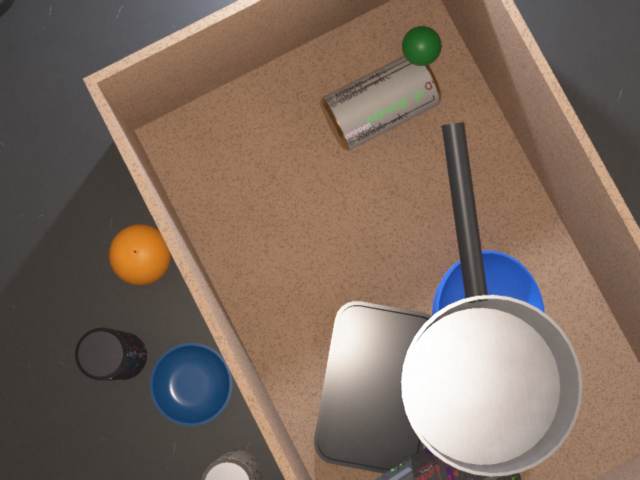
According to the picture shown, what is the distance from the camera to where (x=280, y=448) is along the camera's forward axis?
1076 millimetres

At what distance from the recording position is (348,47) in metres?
1.341

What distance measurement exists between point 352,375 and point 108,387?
0.272 m

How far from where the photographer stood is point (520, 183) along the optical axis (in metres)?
1.321

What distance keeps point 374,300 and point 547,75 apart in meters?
0.335

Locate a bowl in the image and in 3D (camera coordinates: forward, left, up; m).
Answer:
[191,384], at (1.298, 0.142, -0.160)

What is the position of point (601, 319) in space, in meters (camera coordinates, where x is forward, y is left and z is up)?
(1.303, -0.313, -0.088)

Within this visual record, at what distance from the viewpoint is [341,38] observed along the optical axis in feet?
4.405

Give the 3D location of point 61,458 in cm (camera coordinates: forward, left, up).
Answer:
(129.4, 28.6, -24.1)

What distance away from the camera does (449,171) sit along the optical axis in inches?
44.01

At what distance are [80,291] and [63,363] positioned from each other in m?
0.082

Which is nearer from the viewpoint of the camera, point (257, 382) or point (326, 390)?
point (257, 382)

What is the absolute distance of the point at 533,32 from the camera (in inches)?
52.92

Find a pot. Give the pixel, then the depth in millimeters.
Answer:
(488, 362), 1199 millimeters

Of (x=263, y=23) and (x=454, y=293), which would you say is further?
(x=454, y=293)

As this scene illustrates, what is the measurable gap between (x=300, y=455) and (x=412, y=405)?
164mm

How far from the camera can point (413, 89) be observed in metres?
1.269

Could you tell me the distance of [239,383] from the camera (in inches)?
42.64
